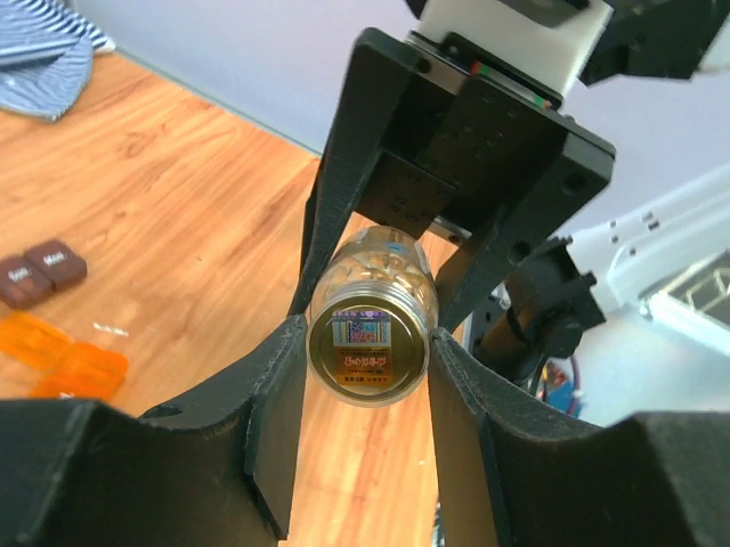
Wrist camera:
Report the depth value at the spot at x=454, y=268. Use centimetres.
Around 20 cm.
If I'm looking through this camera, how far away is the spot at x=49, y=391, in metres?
Somewhere near 0.28 m.
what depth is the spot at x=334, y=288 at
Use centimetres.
About 15 cm from the camera.
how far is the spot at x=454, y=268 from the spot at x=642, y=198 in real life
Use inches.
Around 23 in, point to point.
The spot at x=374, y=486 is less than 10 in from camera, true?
No
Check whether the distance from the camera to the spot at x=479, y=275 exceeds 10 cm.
Yes
